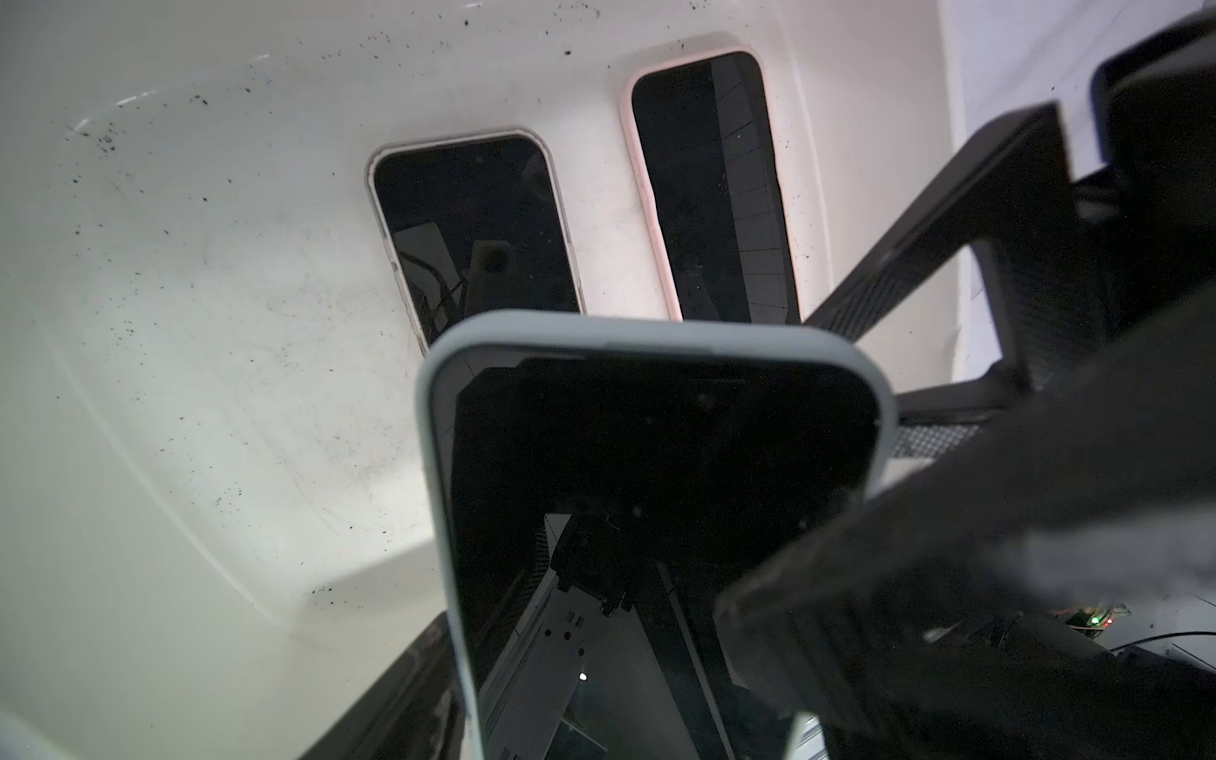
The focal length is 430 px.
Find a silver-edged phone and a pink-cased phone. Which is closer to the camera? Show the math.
Silver-edged phone: pixel (473, 229), depth ~ 18.4 cm
Pink-cased phone: pixel (714, 190), depth ~ 21.1 cm
Depths: 18.4 < 21.1
Answer: silver-edged phone
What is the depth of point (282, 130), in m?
0.161
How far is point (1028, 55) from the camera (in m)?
0.267
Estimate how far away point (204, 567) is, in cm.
17.9
